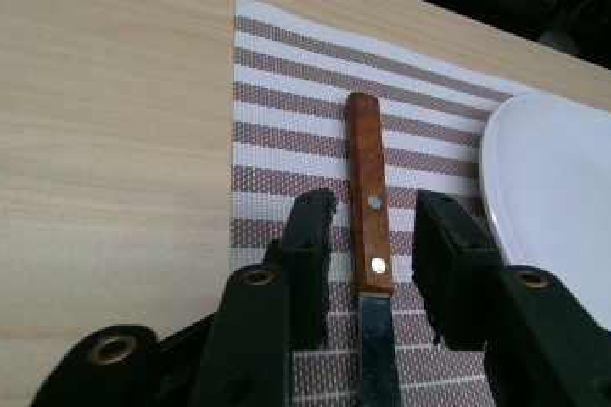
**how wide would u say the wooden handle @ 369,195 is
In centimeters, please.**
1.4 cm.

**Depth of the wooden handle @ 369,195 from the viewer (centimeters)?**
14.4 cm.

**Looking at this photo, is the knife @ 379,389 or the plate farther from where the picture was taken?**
The plate.

